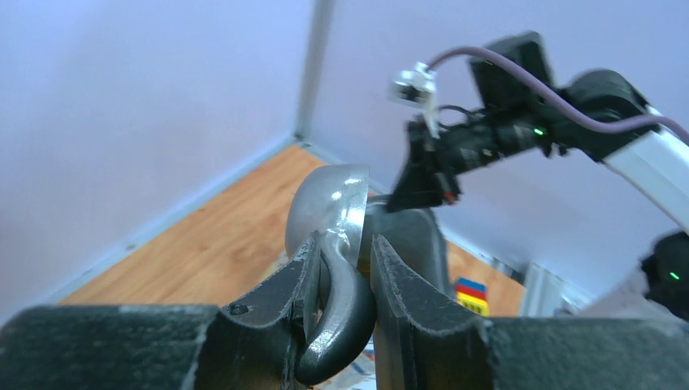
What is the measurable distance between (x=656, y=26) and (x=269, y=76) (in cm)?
70.9

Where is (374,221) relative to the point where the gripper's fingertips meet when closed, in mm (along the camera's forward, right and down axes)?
(333, 33, 15)

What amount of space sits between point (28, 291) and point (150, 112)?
33.7 cm

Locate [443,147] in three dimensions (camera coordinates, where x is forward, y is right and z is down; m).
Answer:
(0.384, 0.101, -0.055)

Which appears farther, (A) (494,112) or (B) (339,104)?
(B) (339,104)

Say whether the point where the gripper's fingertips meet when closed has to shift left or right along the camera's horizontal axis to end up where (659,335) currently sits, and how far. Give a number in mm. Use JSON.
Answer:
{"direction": "right", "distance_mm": 31}

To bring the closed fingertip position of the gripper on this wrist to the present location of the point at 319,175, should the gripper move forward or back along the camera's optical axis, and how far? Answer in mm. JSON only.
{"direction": "forward", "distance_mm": 47}

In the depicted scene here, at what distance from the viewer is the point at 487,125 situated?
0.379 meters

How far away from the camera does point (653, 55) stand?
0.562 m

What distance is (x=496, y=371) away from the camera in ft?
0.119

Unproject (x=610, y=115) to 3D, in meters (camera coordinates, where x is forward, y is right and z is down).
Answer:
(0.326, 0.244, -0.077)

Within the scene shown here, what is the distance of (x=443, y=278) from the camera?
449mm

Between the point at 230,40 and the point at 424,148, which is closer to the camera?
the point at 424,148

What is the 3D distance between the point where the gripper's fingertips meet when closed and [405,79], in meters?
0.266

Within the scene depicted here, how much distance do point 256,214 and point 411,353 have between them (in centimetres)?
76.9

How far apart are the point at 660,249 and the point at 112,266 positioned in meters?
0.855

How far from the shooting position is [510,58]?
330 mm

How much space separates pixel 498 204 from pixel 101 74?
0.822m

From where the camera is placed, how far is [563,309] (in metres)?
0.815

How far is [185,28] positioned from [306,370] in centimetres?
61.2

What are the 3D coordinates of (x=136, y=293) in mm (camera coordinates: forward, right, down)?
(615, -379, 169)

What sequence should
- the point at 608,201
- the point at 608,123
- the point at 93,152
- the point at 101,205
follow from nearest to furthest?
the point at 608,123 < the point at 93,152 < the point at 101,205 < the point at 608,201

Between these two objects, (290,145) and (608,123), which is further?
(290,145)

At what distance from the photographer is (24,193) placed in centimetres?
46.6

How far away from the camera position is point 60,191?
1.659 ft

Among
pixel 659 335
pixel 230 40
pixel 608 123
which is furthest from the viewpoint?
pixel 230 40

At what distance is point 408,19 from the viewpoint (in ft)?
2.399
